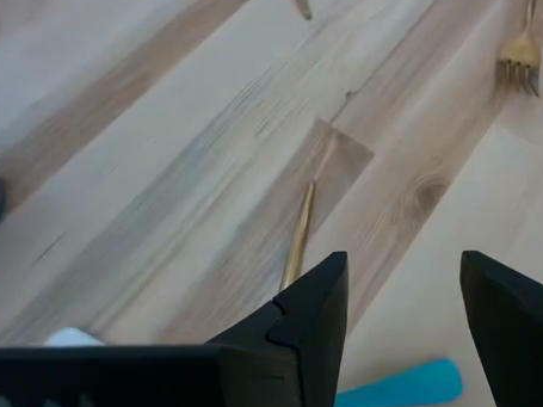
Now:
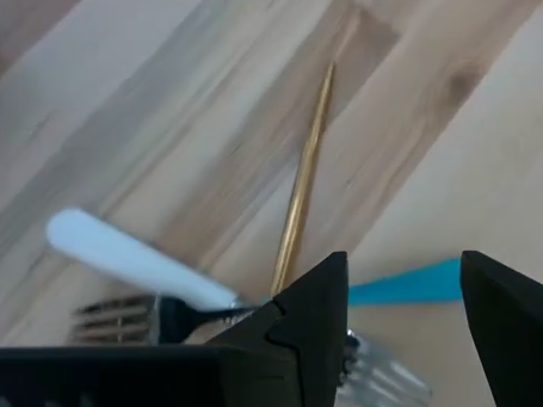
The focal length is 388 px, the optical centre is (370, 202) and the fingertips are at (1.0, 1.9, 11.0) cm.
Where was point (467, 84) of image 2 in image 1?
[434, 194]
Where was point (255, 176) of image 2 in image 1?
[244, 287]
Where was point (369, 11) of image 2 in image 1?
[345, 133]
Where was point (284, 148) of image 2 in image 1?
[269, 260]
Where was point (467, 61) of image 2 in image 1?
[433, 173]
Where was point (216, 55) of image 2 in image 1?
[208, 180]
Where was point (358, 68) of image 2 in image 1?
[337, 184]
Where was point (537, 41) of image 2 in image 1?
[496, 152]
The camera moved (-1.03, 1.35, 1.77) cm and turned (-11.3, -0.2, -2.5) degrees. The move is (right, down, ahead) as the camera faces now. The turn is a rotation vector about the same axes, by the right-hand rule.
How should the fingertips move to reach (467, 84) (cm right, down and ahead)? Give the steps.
Same point in image 1: (434, 194)
Lens distortion: small
Corrected for the turn = (434, 194) rotated by (11.3, 0.2, 2.5) degrees = (439, 119)
Parallax in y = 119 - 84 = 35 px
Pixels from centre = 119 - 202 = -83 px
Depth = (focal length * move down - pixels from centre * move ahead) / parallax = (388 * 1.35 - (-83) * 1.77) / 35 = (523.8 - (-146.91)) / 35 = 670.71 / 35 = 19.2 cm
Right of the camera = (x - centre x) * depth / focal length = (467 - 370) * 19.2 / 388 = 4.8 cm
Down from the camera = (y - centre y) * depth / focal length = (84 - 202) * 19.2 / 388 = -5.8 cm
From the fingertips = (right, down, depth) - fingertips = (4.8, -5.8, 19.2) - (1.0, 1.9, 11.0) = (3.8, -7.7, 8.2) cm
Between the fingers? no
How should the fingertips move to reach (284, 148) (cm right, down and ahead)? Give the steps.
Same point in image 1: (269, 260)
Lens distortion: small
Corrected for the turn = (269, 260) rotated by (11.3, 0.2, 2.5) degrees = (271, 179)
Parallax in y = 179 - 148 = 31 px
Pixels from centre = 179 - 202 = -23 px
Depth = (focal length * move down - pixels from centre * move ahead) / parallax = (388 * 1.35 - (-23) * 1.77) / 31 = (523.8 - (-40.71)) / 31 = 564.51 / 31 = 18.2 cm
Right of the camera = (x - centre x) * depth / focal length = (284 - 370) * 18.2 / 388 = -4.0 cm
Down from the camera = (y - centre y) * depth / focal length = (148 - 202) * 18.2 / 388 = -2.5 cm
From the fingertips = (right, down, depth) - fingertips = (-4.0, -2.5, 18.2) - (1.0, 1.9, 11.0) = (-5.0, -4.4, 7.2) cm
Between the fingers? no
